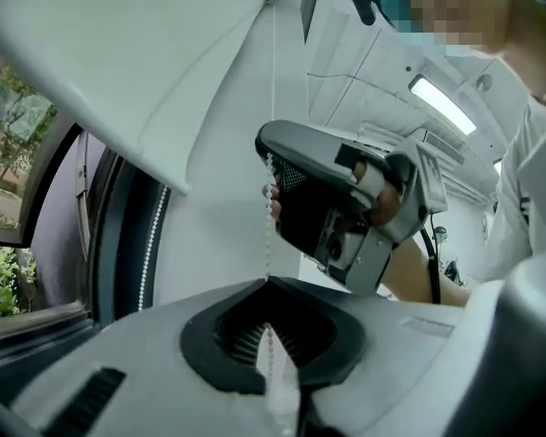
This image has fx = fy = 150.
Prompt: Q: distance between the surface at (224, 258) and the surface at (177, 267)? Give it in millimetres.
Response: approximately 81 mm

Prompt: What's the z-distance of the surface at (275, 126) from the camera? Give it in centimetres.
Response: approximately 10.6 cm

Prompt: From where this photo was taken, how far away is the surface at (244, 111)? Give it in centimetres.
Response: approximately 27.1 cm

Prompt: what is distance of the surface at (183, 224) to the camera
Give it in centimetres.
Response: approximately 22.7 cm

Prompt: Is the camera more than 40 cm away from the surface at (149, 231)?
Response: no

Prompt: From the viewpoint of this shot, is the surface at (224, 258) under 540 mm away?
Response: yes

